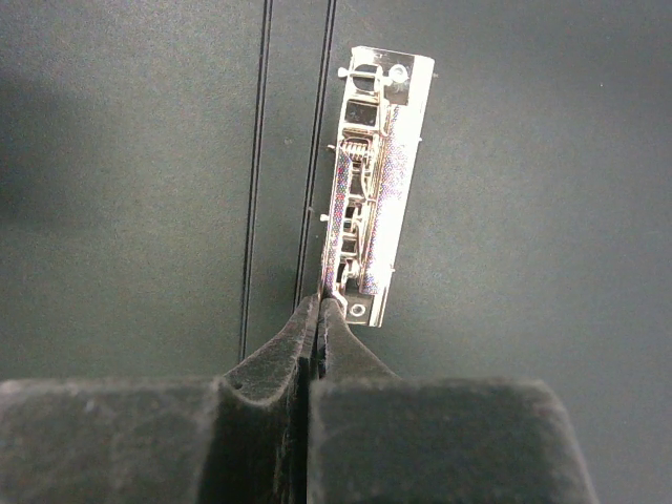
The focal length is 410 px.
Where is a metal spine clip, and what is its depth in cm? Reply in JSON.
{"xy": [389, 83], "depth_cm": 13.5}
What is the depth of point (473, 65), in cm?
13.9
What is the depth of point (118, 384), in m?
0.033
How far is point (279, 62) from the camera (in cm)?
13.1
